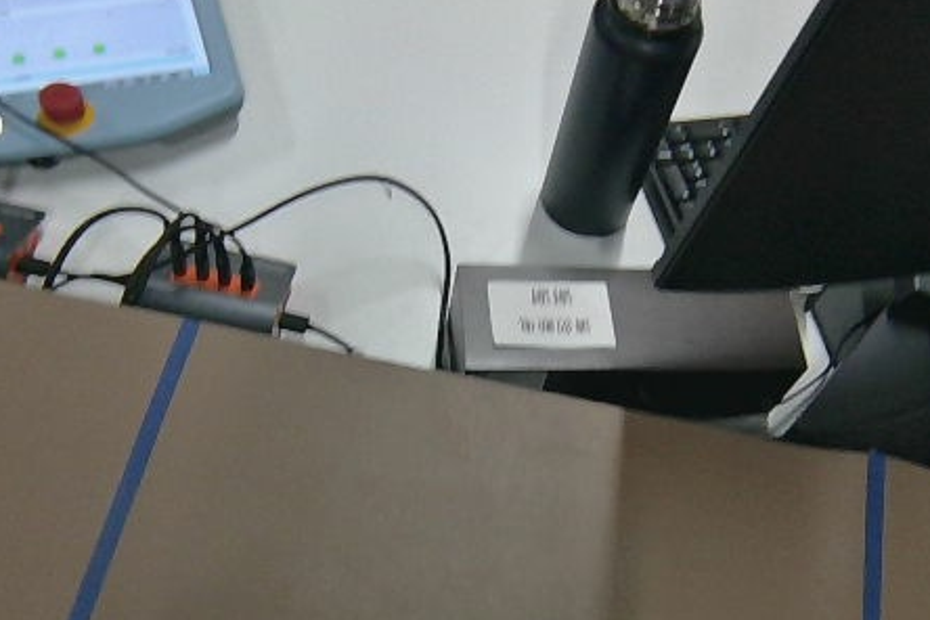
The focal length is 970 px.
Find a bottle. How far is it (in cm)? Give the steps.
Location: (644, 38)
Opposite edges: (574, 74), (672, 103)
Size in pixels = √((672 - 574)² + (103 - 74)²) = 102 px
True size ≈ 6.0 cm
Distance from the camera = focal length · true size / size in pixels = 970 · 6.0 / 102 = 57.1 cm
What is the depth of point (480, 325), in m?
0.517
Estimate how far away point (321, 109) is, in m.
0.661
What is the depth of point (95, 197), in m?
0.606
